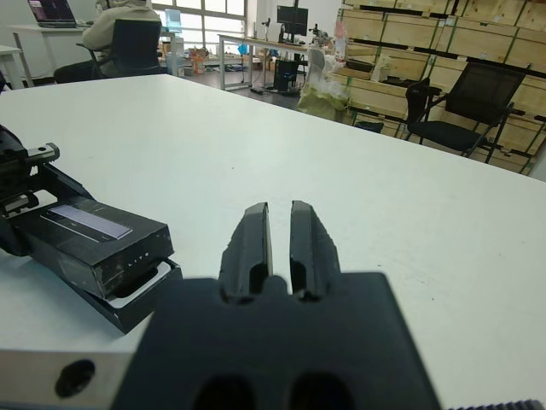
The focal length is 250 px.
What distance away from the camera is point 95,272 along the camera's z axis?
0.141m

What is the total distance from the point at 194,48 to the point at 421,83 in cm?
419.2

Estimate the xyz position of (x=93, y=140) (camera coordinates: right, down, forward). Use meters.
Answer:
(-0.292, -0.122, 0.389)

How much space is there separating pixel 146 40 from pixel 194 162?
2366 millimetres

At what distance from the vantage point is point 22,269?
0.190 meters

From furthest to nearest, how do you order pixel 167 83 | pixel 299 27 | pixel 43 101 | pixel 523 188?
pixel 299 27, pixel 167 83, pixel 43 101, pixel 523 188

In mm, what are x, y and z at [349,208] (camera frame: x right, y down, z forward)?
(83, -13, 311)

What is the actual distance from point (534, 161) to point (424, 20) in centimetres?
161.4

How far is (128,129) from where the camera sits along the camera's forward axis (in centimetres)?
44.5

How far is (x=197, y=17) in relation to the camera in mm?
4423

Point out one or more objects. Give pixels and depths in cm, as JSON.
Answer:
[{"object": "box", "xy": [136, 294], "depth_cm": 16.3}]

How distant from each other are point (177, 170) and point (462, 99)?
2.479m

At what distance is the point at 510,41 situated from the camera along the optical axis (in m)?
1.922

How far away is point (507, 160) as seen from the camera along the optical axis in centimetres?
219.4

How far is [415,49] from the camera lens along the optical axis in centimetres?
247.4

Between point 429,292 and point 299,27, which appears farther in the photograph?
point 299,27

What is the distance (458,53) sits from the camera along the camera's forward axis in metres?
2.188

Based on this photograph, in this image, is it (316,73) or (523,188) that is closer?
(523,188)
